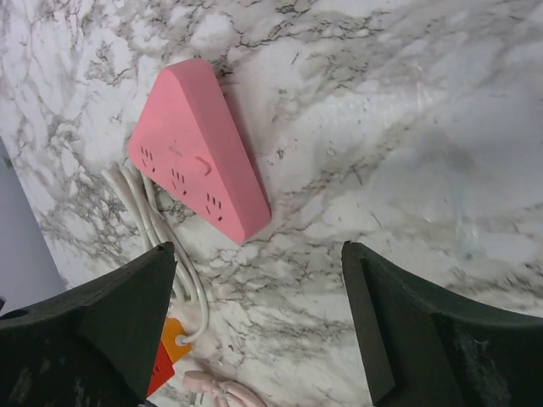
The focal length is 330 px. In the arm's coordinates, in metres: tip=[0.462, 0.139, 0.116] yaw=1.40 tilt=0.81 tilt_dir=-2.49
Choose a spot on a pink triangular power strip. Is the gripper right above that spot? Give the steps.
Pink triangular power strip: pixel (185, 143)
Spot straight below the gripper: (354, 193)
Gap right in the image ≈ -0.112 m
Gap up in the image ≈ 0.030 m
Image right, in the arm's axes = (cos(yaw), sin(yaw)) = (cos(1.40), sin(1.40)) = (0.170, 0.985)
Image up, in the arm's axes = (-sin(yaw), cos(yaw)) = (-0.985, 0.170)
Move = gap right * image right + gap up * image up = -0.112 * (0.170, 0.985) + 0.030 * (-0.985, 0.170) = (-0.049, -0.105) m
Target = tip + move = (0.462, 0.139) + (-0.049, -0.105) = (0.413, 0.034) m
Distance to move = sqrt((-0.049)^2 + (-0.105)^2) = 0.116 m
Lined up (within 0.02 m)? 0.116 >= 0.02, so no
